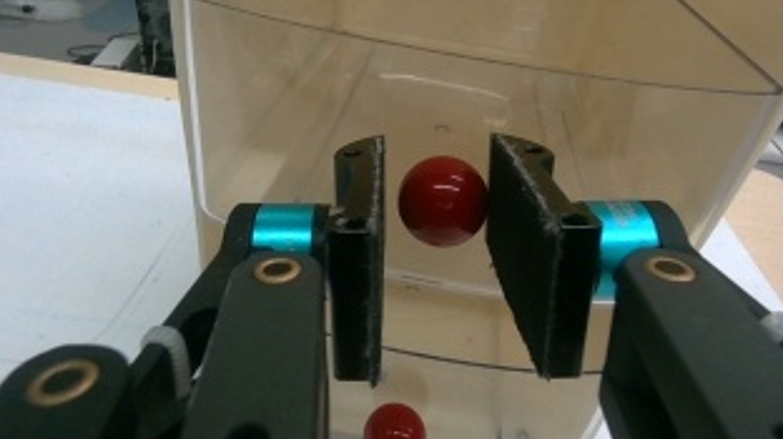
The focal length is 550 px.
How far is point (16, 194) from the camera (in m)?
0.293
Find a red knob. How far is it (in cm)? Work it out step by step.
Position in the image: (442, 201)
Opposite edges: (441, 156), (441, 247)
Size in the image = 247 - 156 = 91 px
True size ~ 1.9 cm
Depth = focal length * true size / size in the image = 550 * 1.9 / 91 = 11.5 cm
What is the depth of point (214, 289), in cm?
7.4
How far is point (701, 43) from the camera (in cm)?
14.4
